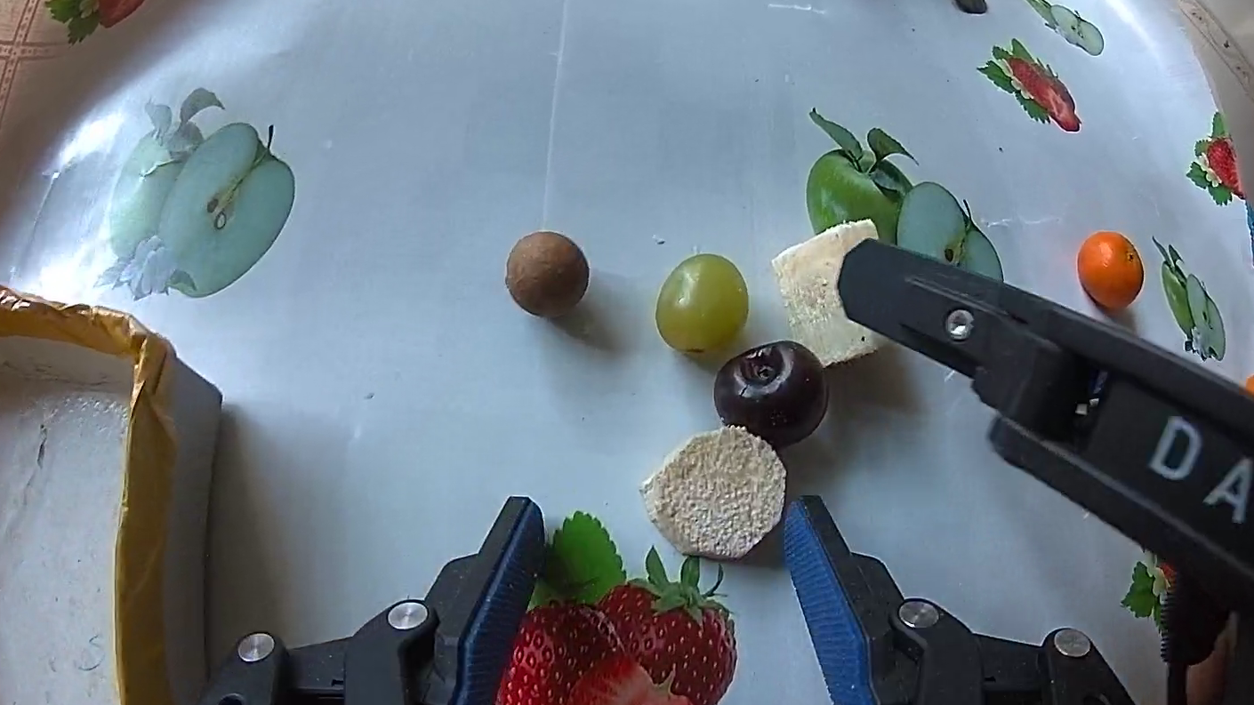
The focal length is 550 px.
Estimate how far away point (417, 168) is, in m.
0.141
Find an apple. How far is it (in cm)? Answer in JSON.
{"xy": [229, 202], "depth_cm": 12.6}
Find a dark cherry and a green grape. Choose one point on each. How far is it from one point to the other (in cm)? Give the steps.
Dark cherry: pixel (772, 390), depth ≈ 12.6 cm
Green grape: pixel (703, 302), depth ≈ 13.3 cm
Gap in the image plane ≈ 2.6 cm
Depth gap = 13.3 - 12.6 = 0.7 cm
Straight-line distance = sqrt(gap in the image plane^2 + depth gap^2) = sqrt(2.6^2 + 0.7^2) = 2.7 cm
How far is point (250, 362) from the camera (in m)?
0.119
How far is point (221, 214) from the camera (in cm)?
12.5
